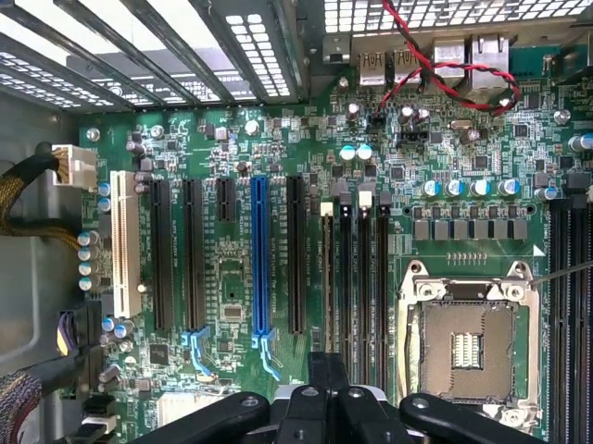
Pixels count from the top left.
Q: is the camera less than 40cm away from the empty CPU socket at pixel column 465, row 347
Return JSON.
A: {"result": true}
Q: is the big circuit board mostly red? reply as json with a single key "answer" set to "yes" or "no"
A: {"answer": "no"}
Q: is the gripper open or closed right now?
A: the gripper looks closed.
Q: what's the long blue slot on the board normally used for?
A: plugging in an expansion card
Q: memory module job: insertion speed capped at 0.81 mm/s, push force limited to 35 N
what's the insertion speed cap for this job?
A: 0.81 mm/s
Q: Are the camera and point column 282, row 188 less than 10cm apart? Return JSON.
A: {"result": false}
